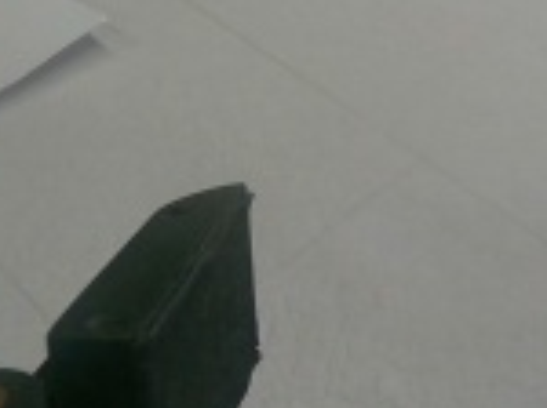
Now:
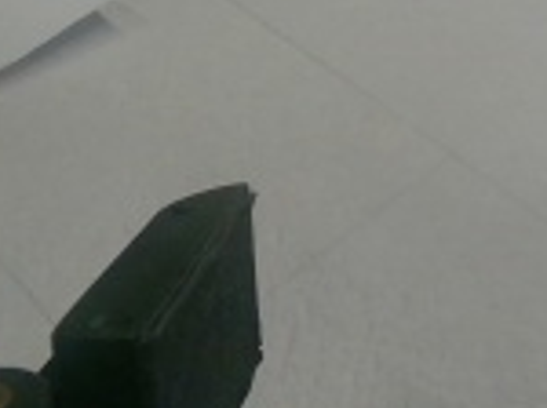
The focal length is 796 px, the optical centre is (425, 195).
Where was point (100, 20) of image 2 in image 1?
[92, 41]
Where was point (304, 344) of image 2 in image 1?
[282, 336]
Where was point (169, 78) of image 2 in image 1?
[157, 94]
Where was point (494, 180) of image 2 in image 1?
[461, 180]
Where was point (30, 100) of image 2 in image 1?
[28, 118]
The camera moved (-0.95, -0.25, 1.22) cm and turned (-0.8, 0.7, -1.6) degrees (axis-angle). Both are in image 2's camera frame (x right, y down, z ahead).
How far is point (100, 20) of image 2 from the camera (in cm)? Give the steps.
Same point in image 1: (92, 41)
Lens distortion: small
With the camera's turn undone = (92, 41) rotated by (0.8, -0.7, 1.6) degrees = (84, 19)
Parallax in x = 84 − 100 = -16 px
Pixels from centre = 84 − 425 = -341 px
Depth = (focal length × move right − pixels from centre × move ahead) / parallax = (796 × (-0.95) − (-341) × 1.22) / (-16) = (-756.2 − (-416.02)) / (-16) = -340.18 / (-16) = 21.3 cm
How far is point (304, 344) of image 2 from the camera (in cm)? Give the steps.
Same point in image 1: (282, 336)
Lens distortion: small
With the camera's turn undone = (282, 336) rotated by (0.8, -0.7, 1.6) degrees = (269, 321)
Parallax in x = 269 − 304 = -35 px
Pixels from centre = 269 − 425 = -156 px
Depth = (focal length × move right − pixels from centre × move ahead) / parallax = (796 × (-0.95) − (-156) × 1.22) / (-35) = (-756.2 − (-190.32)) / (-35) = -565.88 / (-35) = 16.2 cm
